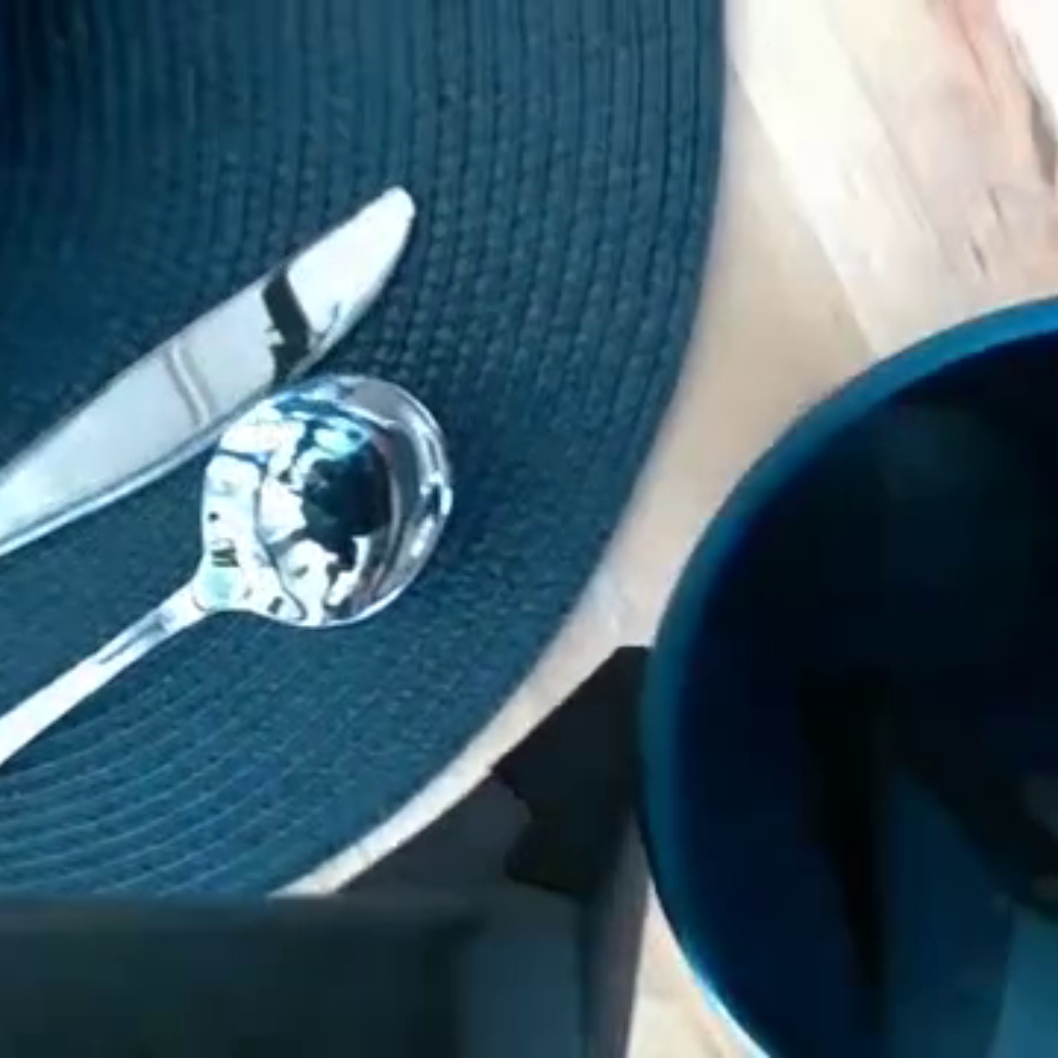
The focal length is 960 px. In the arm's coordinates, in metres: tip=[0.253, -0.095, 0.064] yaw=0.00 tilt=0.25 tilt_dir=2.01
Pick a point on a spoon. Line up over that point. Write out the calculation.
Spoon: at (318, 530)
Going straight down, the gripper lands at: (747, 576)
Gap right in the image ≈ -0.070 m
Gap up in the image ≈ 0.012 m
Image right, in the arm's axes = (cos(yaw), sin(yaw)) = (cos(0.00), sin(0.00)) = (1.000, 0.000)
Image up, in the arm's axes = (-sin(yaw), cos(yaw)) = (0.000, 1.000)
Move = gap right × image right + gap up × image up = -0.070 × (1.000, 0.000) + 0.012 × (0.000, 1.000) = (-0.070, 0.012) m
Target = tip + move = (0.253, -0.095) + (-0.070, 0.012) = (0.183, -0.083) m
Distance to move = √((-0.070)² + 0.012²) = 0.071 m
Lined up before the move (within 0.02 m)? 0.071 ≥ 0.02, so no
